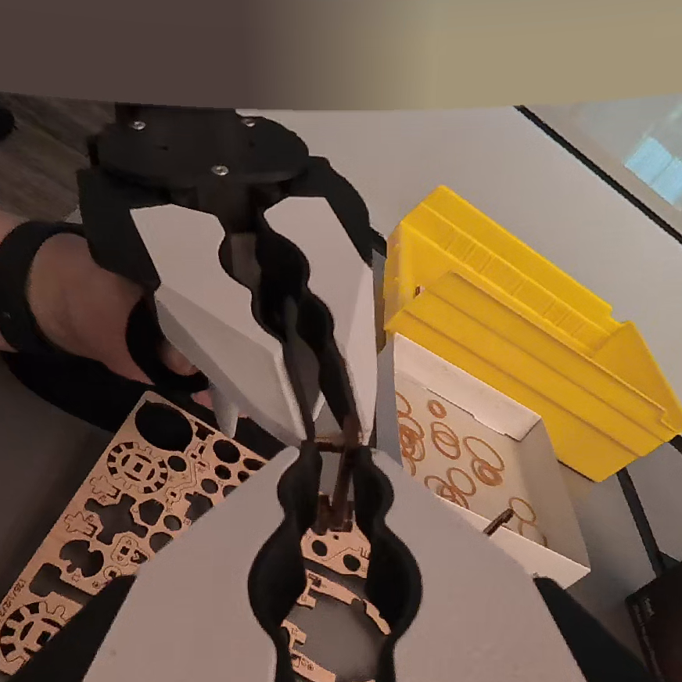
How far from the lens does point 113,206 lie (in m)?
0.213

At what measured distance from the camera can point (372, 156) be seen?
292.4cm

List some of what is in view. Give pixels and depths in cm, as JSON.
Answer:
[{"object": "yellow bin", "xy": [566, 370], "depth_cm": 56.4}]

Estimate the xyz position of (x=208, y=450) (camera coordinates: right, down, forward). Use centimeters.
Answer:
(-7.3, 6.2, 34.2)

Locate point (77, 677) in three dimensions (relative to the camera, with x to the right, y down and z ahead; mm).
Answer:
(-33, 41, 70)

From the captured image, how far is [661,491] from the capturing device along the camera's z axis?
0.716 m

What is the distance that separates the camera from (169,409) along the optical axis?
352 mm

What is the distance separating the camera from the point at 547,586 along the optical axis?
0.086 m

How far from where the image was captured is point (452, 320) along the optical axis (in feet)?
1.810

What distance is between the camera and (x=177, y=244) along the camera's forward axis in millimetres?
200

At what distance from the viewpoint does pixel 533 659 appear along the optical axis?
0.072 meters
